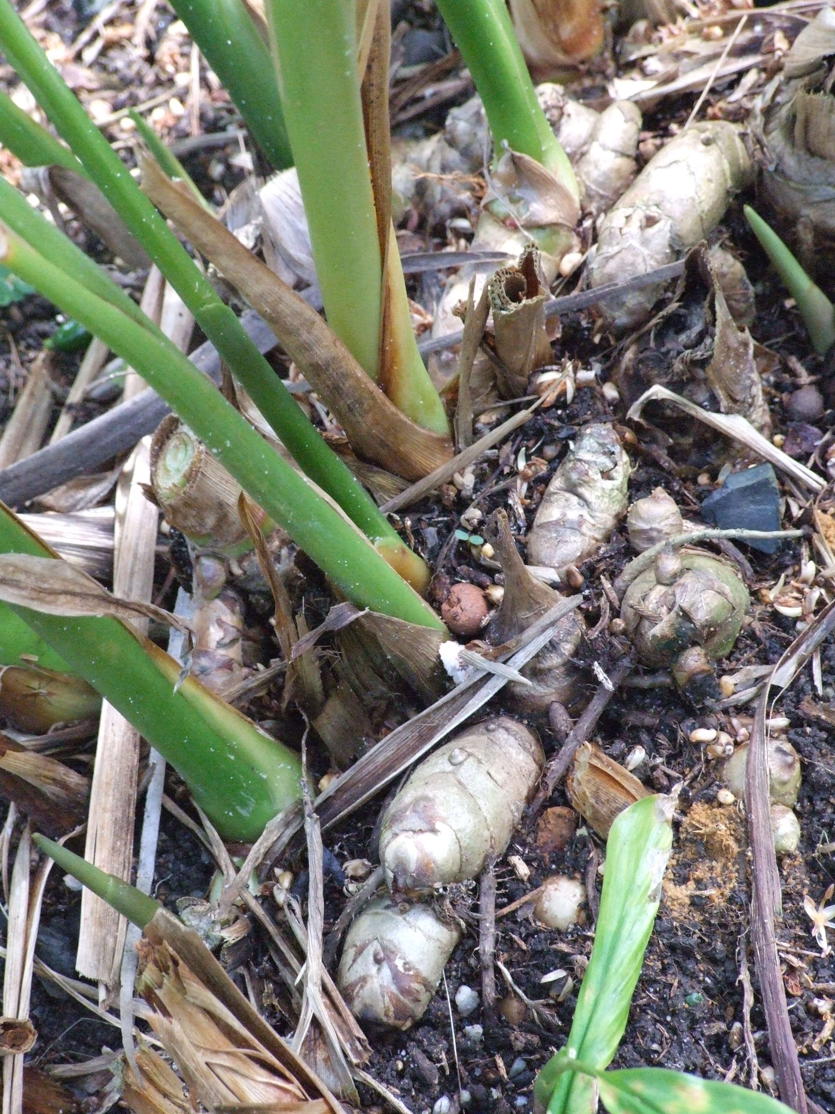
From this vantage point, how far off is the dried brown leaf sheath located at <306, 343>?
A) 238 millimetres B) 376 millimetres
B) 376 millimetres
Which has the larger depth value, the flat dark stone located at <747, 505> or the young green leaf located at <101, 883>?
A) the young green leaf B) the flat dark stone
B) the flat dark stone
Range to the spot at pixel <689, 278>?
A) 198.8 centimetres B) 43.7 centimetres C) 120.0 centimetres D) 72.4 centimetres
B) 43.7 centimetres
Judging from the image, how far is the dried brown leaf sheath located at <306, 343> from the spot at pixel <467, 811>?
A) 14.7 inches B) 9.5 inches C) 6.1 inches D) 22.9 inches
C) 6.1 inches
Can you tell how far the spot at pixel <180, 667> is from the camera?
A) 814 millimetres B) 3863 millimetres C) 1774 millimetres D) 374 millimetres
D) 374 millimetres
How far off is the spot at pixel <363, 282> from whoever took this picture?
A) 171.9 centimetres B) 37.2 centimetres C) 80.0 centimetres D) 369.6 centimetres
B) 37.2 centimetres
